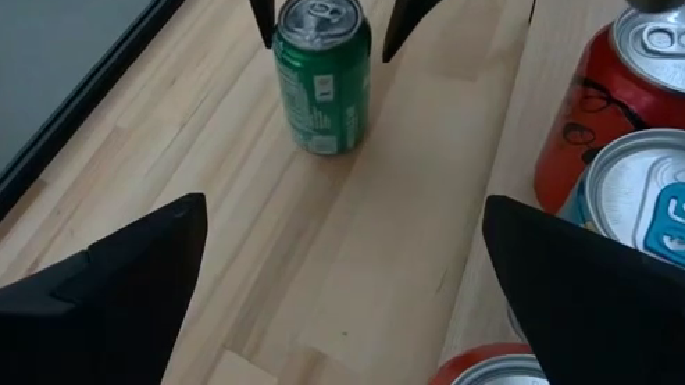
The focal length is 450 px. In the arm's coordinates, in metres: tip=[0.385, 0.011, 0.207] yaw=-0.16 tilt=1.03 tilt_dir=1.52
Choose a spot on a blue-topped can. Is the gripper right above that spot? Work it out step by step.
Blue-topped can: pixel (659, 196)
Going straight down, the gripper lands at: (387, 382)
Error right in the picture ≈ 0.086 m
Error up in the picture ≈ 0.013 m
Picture right, in the arm's axes = (cos(yaw), sin(yaw)) = (cos(-0.16), sin(-0.16)) = (0.987, -0.159)
Picture up, in the arm's axes = (-sin(yaw), cos(yaw)) = (0.159, 0.987)
Move = error right · picture right + error up · picture up = 0.086 · (0.987, -0.159) + 0.013 · (0.159, 0.987) = (0.087, -0.001) m
Goal = tip + move = (0.385, 0.011) + (0.087, -0.001) = (0.472, 0.010) m
Distance to move = √(0.087² + (-0.001)²) = 0.087 m
Lined up (within 0.02 m)? 0.087 ≥ 0.02, so no
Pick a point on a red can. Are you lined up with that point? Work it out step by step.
Red can: pixel (662, 77)
Going straight down, the gripper lands at: (387, 382)
Error right in the picture ≈ 0.112 m
Error up in the picture ≈ 0.064 m
Picture right, in the arm's axes = (cos(yaw), sin(yaw)) = (cos(-0.16), sin(-0.16)) = (0.987, -0.159)
Picture up, in the arm's axes = (-sin(yaw), cos(yaw)) = (0.159, 0.987)
Move = error right · picture right + error up · picture up = 0.112 · (0.987, -0.159) + 0.064 · (0.159, 0.987) = (0.121, 0.045) m
Goal = tip + move = (0.385, 0.011) + (0.121, 0.045) = (0.506, 0.056) m
Distance to move = √(0.121² + 0.045²) = 0.129 m
Lined up (within 0.02 m)? 0.129 ≥ 0.02, so no
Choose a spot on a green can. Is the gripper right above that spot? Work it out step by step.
Green can: pixel (323, 35)
Going straight down, the gripper lands at: (387, 382)
Error right in the picture ≈ -0.016 m
Error up in the picture ≈ 0.166 m
Picture right, in the arm's axes = (cos(yaw), sin(yaw)) = (cos(-0.16), sin(-0.16)) = (0.987, -0.159)
Picture up, in the arm's axes = (-sin(yaw), cos(yaw)) = (0.159, 0.987)
Move = error right · picture right + error up · picture up = -0.016 · (0.987, -0.159) + 0.166 · (0.159, 0.987) = (0.011, 0.166) m
Goal = tip + move = (0.385, 0.011) + (0.011, 0.166) = (0.396, 0.177) m
Distance to move = √(0.011² + 0.166²) = 0.166 m
Lined up (within 0.02 m)? 0.166 ≥ 0.02, so no
